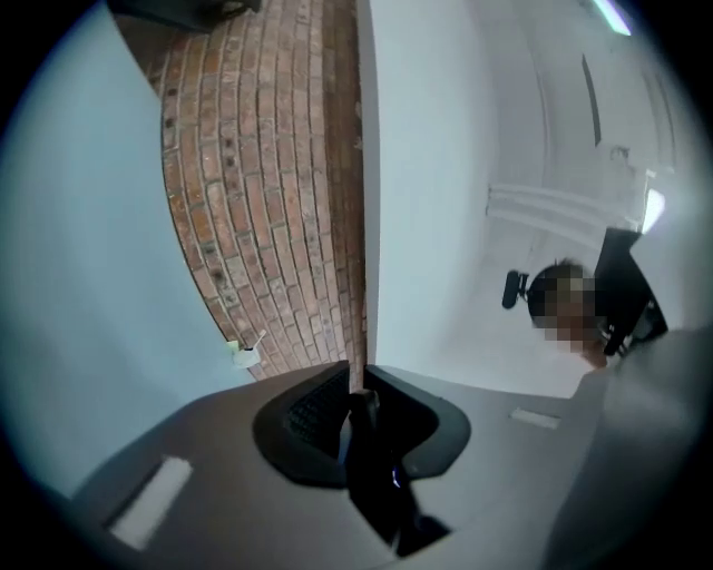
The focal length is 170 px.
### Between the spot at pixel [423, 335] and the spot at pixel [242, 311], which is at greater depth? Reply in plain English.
The spot at pixel [423, 335], by depth.

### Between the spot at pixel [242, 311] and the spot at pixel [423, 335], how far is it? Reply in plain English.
They're about 53.3 inches apart.

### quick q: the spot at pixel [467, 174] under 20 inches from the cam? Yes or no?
No.

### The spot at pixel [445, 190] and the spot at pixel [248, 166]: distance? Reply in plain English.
36.4 inches or so.

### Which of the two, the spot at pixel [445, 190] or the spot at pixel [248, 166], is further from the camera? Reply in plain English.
The farther one is the spot at pixel [445, 190].

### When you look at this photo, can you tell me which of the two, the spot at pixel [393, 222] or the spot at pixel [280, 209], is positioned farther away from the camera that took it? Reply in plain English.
The spot at pixel [393, 222] is more distant.

